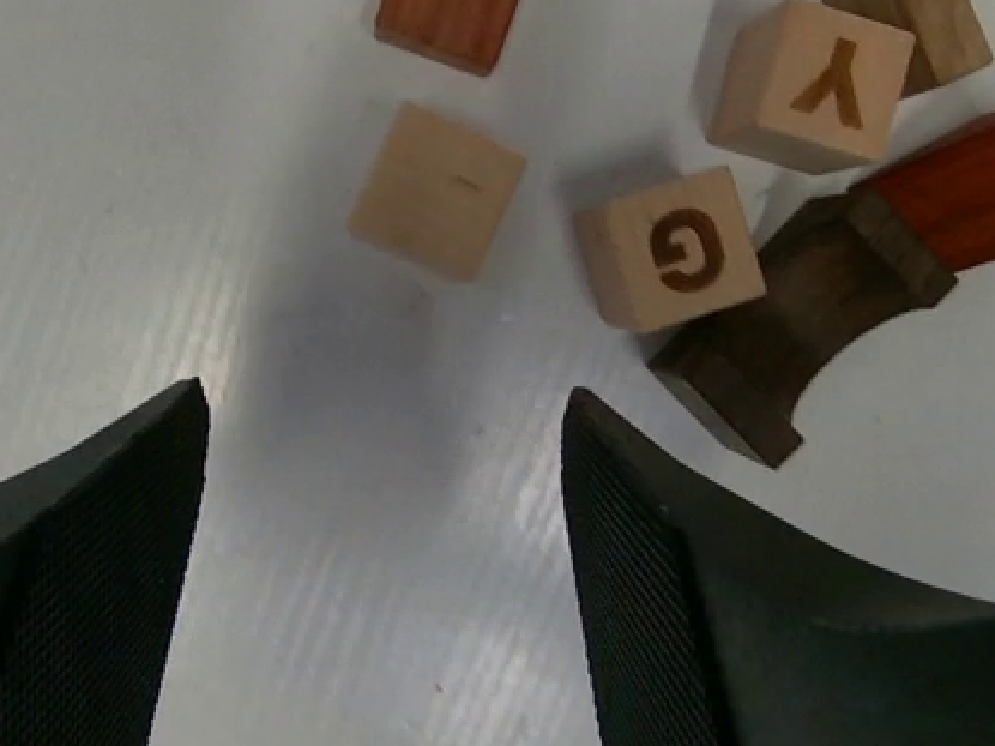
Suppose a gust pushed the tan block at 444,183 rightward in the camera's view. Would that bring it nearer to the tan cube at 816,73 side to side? yes
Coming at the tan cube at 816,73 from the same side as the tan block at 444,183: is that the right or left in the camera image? left
